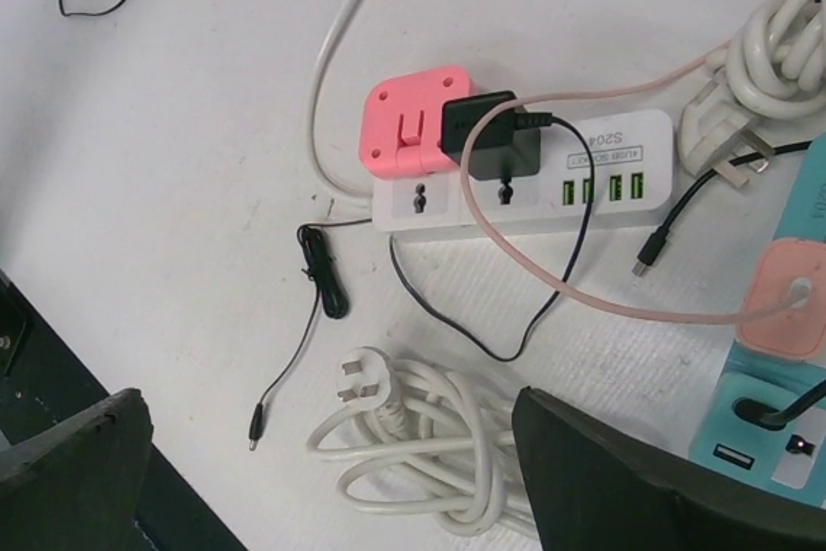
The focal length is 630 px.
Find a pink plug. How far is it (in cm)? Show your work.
Location: (804, 264)
Endpoints: (772, 356), (815, 241)
Span in the image = √((815 − 772)² + (356 − 241)²) = 123 px
Real span ≈ 4.2 cm
Distance from the camera = focal length × real span / span in the image = 630 × 4.2 / 123 = 21.5 cm
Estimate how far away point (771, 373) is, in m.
0.254
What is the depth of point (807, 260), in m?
0.218
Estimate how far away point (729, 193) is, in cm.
29.4
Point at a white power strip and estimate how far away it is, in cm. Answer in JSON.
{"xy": [420, 212], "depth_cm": 35.0}
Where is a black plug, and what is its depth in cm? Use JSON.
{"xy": [506, 155], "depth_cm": 29.0}
